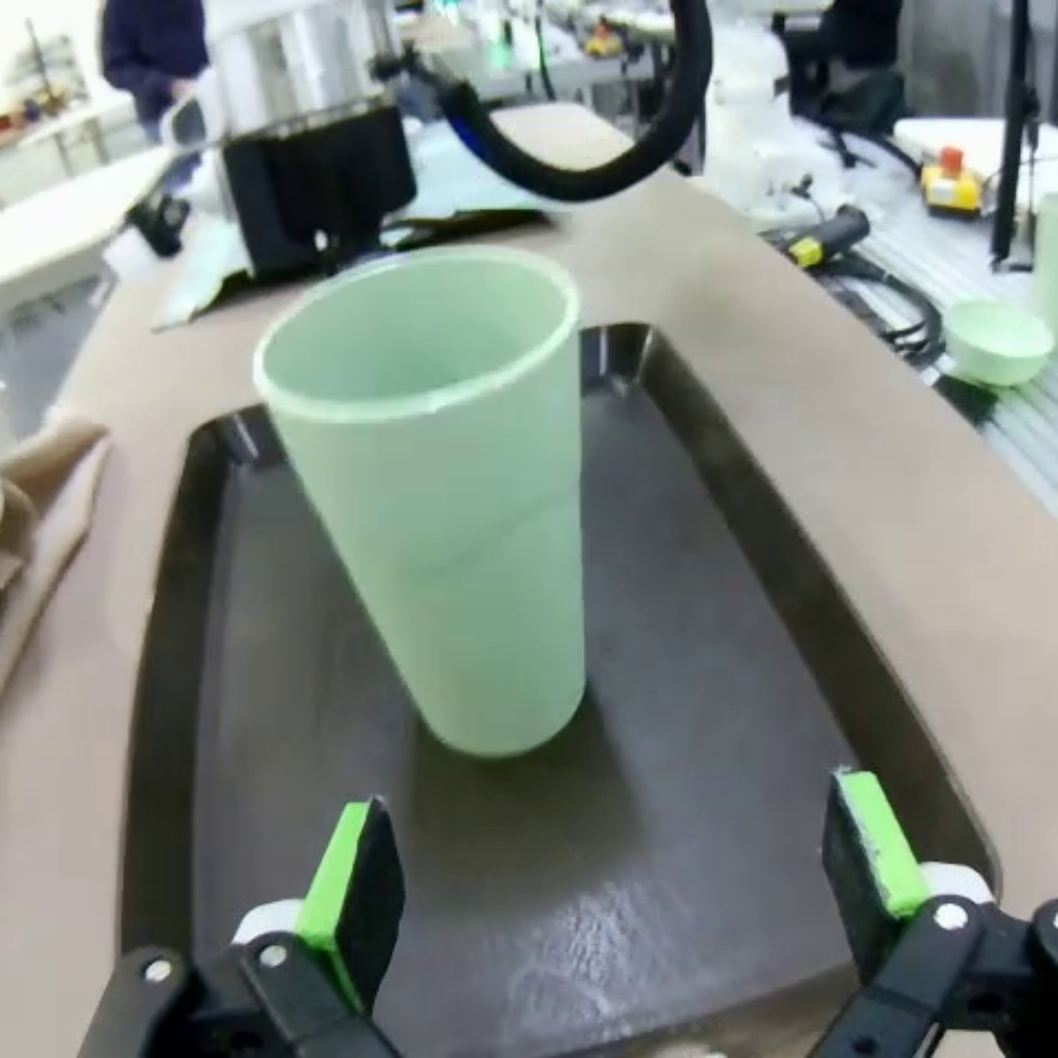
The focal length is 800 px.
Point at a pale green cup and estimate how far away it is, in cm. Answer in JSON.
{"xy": [391, 351], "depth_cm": 25.5}
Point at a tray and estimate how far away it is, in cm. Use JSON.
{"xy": [618, 887], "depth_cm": 25.1}
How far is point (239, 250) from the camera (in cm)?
68.2
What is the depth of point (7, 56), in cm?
337.4
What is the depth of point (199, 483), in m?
0.42
